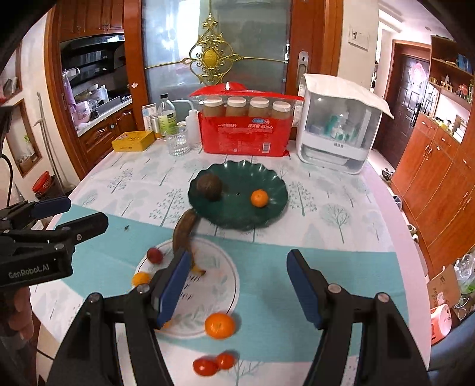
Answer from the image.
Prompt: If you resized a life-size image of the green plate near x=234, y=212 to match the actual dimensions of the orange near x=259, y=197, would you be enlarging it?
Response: No

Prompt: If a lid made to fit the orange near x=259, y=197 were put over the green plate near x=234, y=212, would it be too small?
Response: Yes

